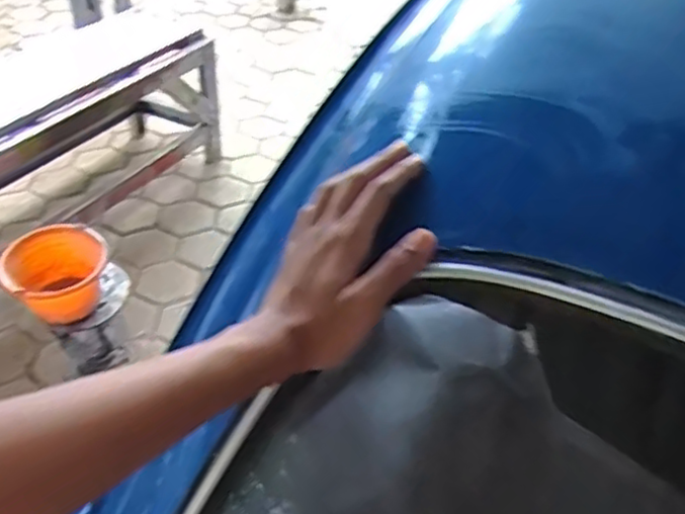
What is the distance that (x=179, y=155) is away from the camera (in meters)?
2.434

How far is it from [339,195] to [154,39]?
2.059 meters

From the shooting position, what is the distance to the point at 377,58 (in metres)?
0.643

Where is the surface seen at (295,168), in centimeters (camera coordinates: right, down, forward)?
(-4.2, -7.9, 61.3)

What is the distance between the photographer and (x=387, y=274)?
0.420m

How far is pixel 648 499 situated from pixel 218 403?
485 millimetres

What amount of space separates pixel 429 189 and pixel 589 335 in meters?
0.222

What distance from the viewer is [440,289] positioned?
0.772m

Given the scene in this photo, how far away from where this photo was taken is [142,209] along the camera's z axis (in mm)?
2475

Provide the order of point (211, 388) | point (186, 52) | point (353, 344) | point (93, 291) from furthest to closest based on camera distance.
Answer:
point (186, 52) → point (93, 291) → point (353, 344) → point (211, 388)

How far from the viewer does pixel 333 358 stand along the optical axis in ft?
1.385

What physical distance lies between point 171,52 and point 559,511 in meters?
1.964

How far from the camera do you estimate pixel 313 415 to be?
29.00 inches

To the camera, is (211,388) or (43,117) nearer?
(211,388)

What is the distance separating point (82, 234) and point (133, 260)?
1.966ft

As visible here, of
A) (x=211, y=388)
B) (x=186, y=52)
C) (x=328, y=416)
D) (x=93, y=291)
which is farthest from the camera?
(x=186, y=52)

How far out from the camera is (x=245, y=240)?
605 millimetres

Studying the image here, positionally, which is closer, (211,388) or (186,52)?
(211,388)

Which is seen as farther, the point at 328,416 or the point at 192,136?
the point at 192,136

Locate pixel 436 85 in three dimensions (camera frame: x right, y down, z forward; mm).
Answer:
(84, -154, 618)

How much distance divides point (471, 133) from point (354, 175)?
0.215 metres

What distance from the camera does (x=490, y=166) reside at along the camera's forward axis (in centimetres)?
67.8

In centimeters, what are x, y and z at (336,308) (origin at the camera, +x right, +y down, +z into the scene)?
(-0.4, 3.1, 41.6)
